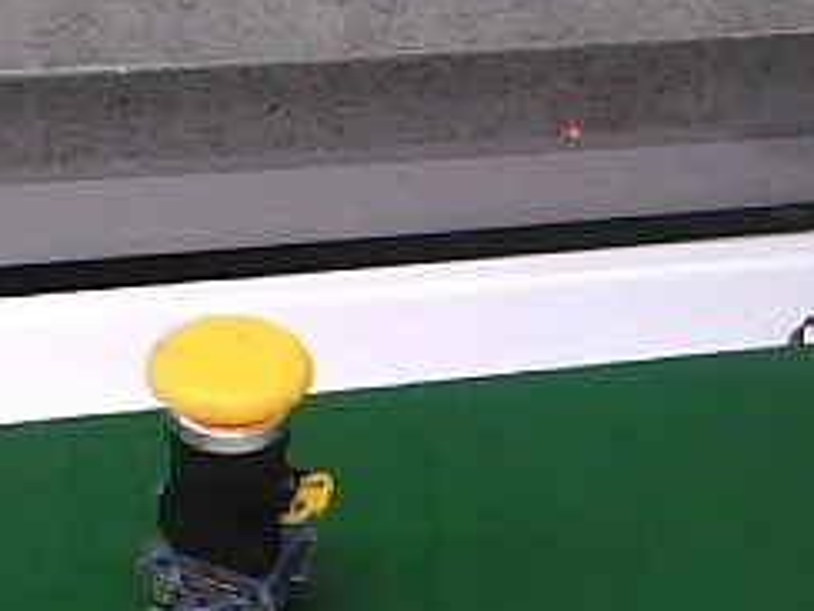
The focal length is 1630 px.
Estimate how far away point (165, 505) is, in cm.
38.5
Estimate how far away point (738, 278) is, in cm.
66.6
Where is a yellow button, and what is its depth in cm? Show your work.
Position in the image: (231, 372)
Endpoints: (148, 372), (311, 372)
Apparent size = 311 - 148 = 163 px
Real size ~ 3.8 cm
Depth = focal length * real size / apparent size = 1630 * 3.8 / 163 = 38.0 cm
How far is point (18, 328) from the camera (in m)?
0.625
